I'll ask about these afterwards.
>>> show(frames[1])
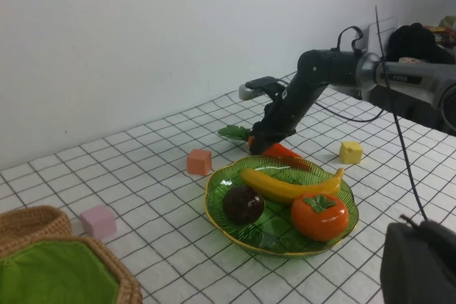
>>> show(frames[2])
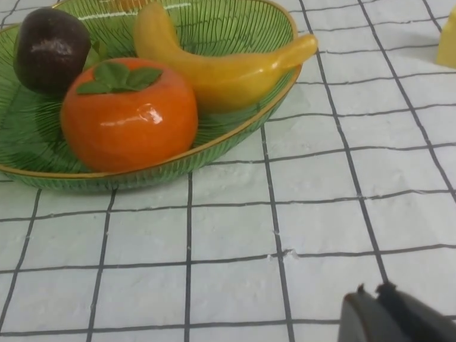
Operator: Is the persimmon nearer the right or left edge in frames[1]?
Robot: Right.
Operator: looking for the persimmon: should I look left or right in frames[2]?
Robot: Left.
